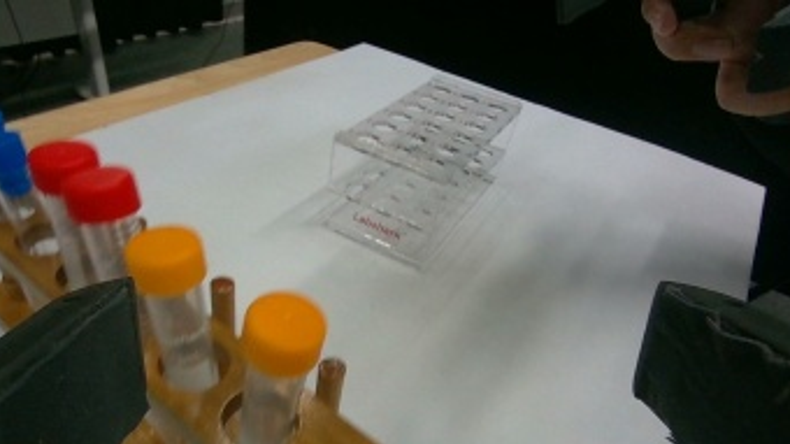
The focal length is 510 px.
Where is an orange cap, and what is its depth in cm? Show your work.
Position in the image: (284, 326)
Opposite edges: (242, 334), (324, 334)
Span in pixels = 324 - 242 = 82 px
Real span: about 2.0 cm
Depth = focal length * real span / span in pixels = 510 * 2.0 / 82 = 12.4 cm
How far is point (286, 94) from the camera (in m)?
0.543
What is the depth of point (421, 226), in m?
0.336
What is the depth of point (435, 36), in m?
1.132
